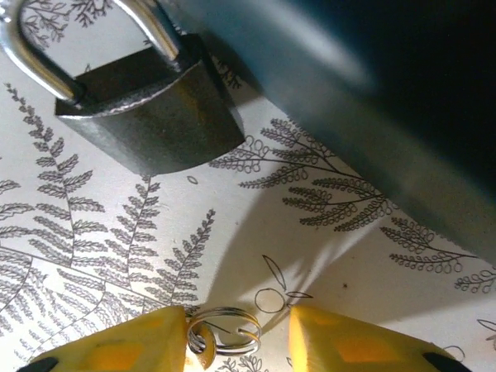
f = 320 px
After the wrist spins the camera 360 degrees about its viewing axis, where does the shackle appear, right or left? Left
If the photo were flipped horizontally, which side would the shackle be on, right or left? Right
